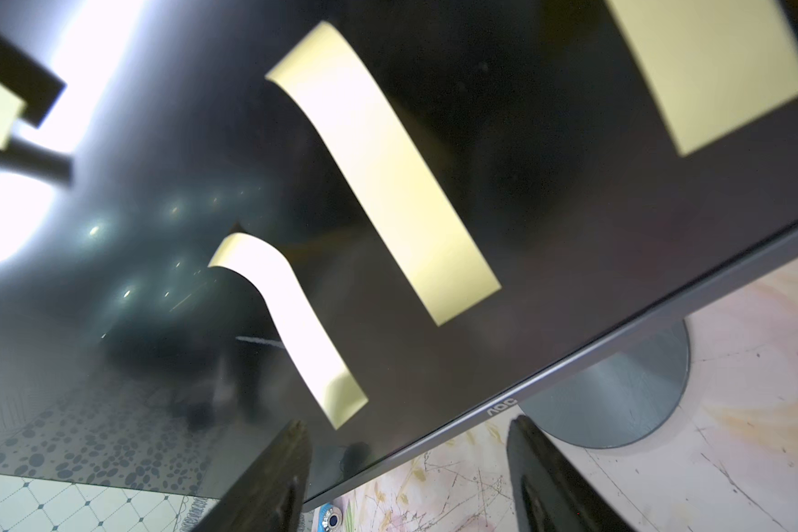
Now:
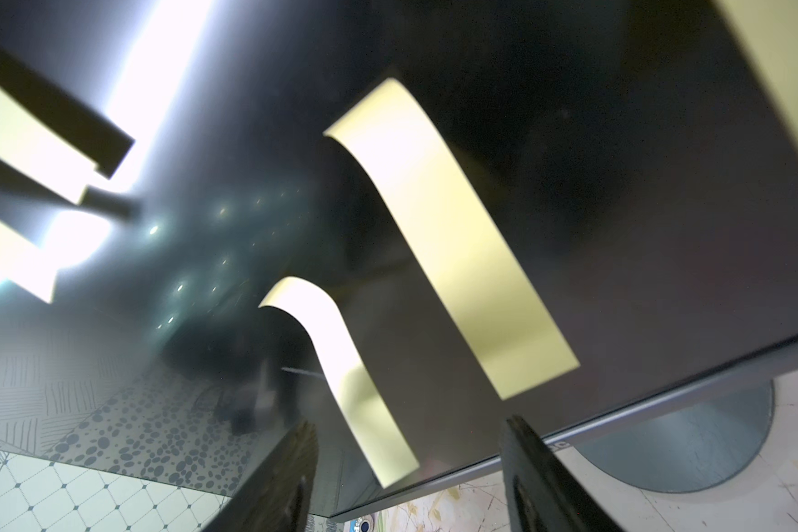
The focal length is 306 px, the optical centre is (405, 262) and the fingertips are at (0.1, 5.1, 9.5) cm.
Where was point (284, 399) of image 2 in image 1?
[246, 392]
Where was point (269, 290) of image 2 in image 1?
[216, 248]
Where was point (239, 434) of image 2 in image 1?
[197, 435]
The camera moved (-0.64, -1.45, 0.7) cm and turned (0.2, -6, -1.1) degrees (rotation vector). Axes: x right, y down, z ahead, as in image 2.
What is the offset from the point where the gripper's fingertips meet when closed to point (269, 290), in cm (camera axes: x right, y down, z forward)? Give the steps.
Match in image 1: (216, 248)
Lens distortion: small
Without the rotation = (216, 248) rotated by (-0.2, 6, 1.1) degrees = (258, 247)
Disparity in y = 247 - 290 = -43 px
Pixels from centre = 247 - 262 = -15 px
Depth = (focal length × move down - pixels from centre × move ahead) / disparity = (306 × (-1.45) - (-15) × 0.7) / (-43) = (-443.7 - (-10.5)) / (-43) = -433.2 / (-43) = 10.1 cm
Right of the camera = (x - centre x) × depth / focal length = (269 - 405) × 10.1 / 306 = -4.5 cm
Down from the camera = (y - centre y) × depth / focal length = (290 - 262) × 10.1 / 306 = 0.9 cm
Offset = (right, down, depth) - fingertips = (-4.5, 0.9, 10.1) - (0.1, 5.1, 9.5) = (-4.6, -4.2, 0.6) cm
Between the fingers? no
